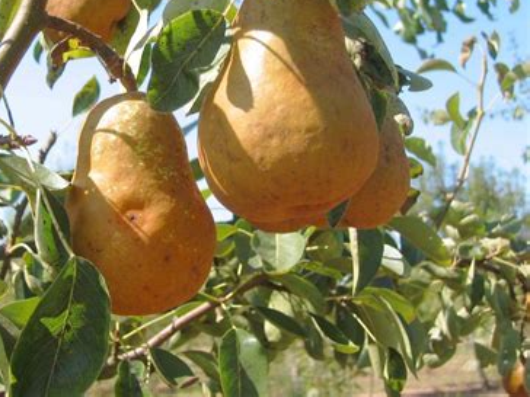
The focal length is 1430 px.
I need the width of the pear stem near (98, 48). The physical width of the pear stem near (98, 48) comes out to 0.3 inches.
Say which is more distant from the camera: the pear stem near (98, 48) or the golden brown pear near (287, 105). Between the golden brown pear near (287, 105) and the pear stem near (98, 48), the one that lies farther from the camera is the pear stem.
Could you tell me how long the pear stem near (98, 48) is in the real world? The estimated length of the pear stem near (98, 48) is 2.2 inches.
